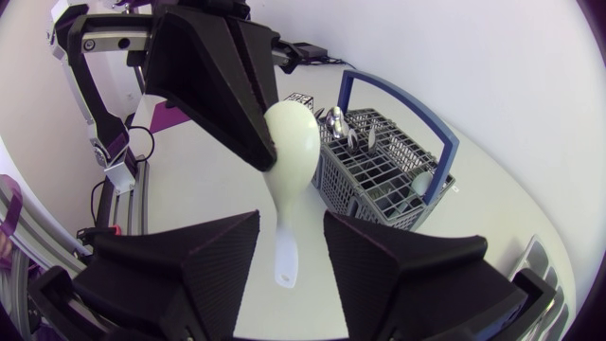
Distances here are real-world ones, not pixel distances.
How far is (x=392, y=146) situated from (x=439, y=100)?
0.478 m

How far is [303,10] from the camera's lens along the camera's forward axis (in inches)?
43.55

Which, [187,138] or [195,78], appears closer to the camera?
[195,78]

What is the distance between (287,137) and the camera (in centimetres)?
8.1

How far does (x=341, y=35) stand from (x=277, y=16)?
2.636ft

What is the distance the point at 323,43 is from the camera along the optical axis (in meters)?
1.078

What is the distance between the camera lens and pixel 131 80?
201.9 cm

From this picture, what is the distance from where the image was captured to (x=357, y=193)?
0.844 feet

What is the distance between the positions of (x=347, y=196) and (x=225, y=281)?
23.7cm

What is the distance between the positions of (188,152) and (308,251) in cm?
37.3

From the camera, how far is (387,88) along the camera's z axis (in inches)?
9.41

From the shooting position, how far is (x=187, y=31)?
0.232 ft

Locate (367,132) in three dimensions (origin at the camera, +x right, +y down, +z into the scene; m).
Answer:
(0.117, -0.044, 0.328)

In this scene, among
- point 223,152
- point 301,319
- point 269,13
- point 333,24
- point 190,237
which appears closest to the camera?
point 190,237

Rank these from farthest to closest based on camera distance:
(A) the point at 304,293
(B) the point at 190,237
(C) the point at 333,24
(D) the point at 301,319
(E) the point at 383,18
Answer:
(C) the point at 333,24, (E) the point at 383,18, (A) the point at 304,293, (D) the point at 301,319, (B) the point at 190,237

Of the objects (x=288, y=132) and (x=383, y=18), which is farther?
(x=383, y=18)

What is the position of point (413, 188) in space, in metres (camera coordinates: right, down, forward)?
(0.150, 0.037, 0.241)

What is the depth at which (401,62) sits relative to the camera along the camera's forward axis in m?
0.693

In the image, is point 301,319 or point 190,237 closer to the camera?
point 190,237

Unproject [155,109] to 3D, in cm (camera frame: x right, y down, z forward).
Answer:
(-54.0, -19.6, 70.0)

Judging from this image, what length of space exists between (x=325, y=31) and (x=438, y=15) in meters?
0.683

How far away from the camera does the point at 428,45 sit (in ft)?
1.813

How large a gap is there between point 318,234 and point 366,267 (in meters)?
0.274
